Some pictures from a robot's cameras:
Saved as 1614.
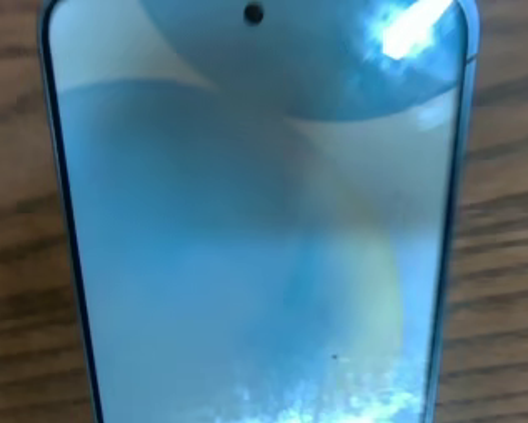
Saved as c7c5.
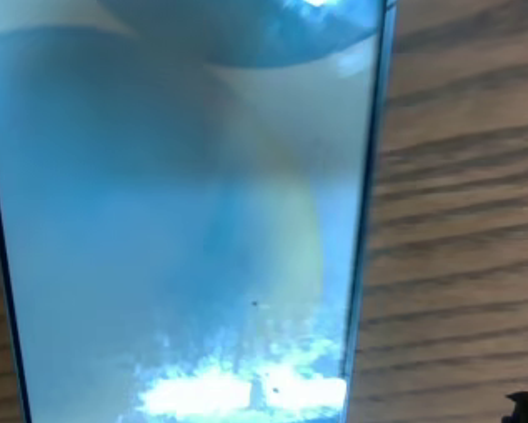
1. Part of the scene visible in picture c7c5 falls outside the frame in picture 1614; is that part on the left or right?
right
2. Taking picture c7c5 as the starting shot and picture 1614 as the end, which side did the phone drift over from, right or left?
left
